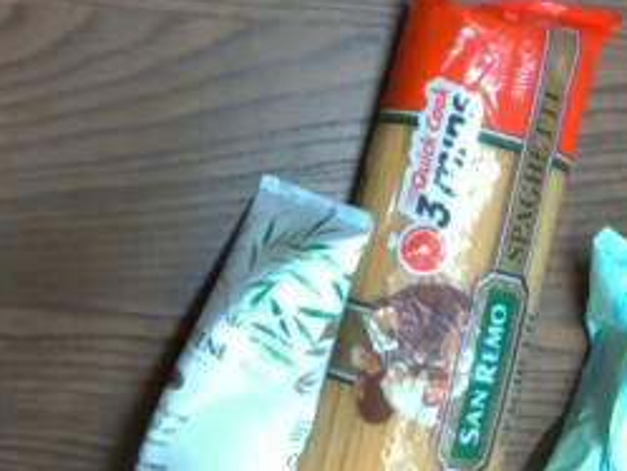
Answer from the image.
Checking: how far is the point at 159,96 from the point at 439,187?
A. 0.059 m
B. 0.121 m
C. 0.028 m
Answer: B
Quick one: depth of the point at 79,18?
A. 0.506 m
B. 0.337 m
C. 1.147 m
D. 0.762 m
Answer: B
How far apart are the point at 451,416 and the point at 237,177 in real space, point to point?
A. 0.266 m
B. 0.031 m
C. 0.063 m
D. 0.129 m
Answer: D
